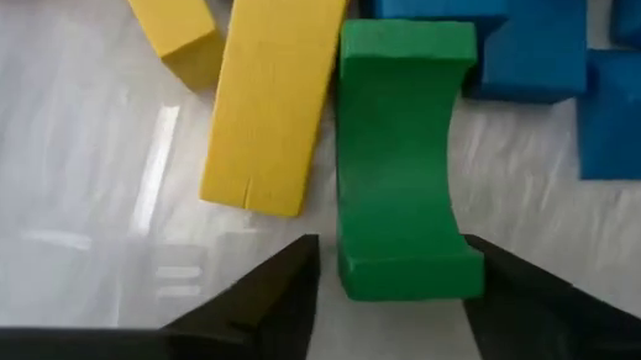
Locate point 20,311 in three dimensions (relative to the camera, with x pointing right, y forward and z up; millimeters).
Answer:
(-78, 107, -34)

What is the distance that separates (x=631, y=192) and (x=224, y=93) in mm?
122

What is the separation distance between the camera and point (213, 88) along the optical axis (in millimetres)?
111

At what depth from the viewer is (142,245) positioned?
0.358ft

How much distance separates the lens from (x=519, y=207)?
0.115 meters

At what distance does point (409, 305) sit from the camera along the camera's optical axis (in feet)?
0.365

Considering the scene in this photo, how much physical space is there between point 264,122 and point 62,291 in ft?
0.238

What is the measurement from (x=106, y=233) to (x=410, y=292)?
0.082 meters

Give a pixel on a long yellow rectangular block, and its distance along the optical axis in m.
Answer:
(271, 83), 0.087 m

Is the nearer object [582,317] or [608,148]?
[582,317]

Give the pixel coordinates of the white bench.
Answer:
[64,181]

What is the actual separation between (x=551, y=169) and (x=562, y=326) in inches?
2.83

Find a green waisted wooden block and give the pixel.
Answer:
(404, 162)

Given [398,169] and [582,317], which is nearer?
[582,317]

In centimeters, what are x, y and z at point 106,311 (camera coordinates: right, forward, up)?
(-5.7, 10.7, -3.5)

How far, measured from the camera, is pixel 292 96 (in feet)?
0.286

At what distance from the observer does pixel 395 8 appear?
3.42 inches

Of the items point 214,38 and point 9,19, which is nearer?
point 214,38

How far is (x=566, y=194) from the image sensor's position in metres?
0.116

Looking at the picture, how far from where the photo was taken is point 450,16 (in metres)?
0.087
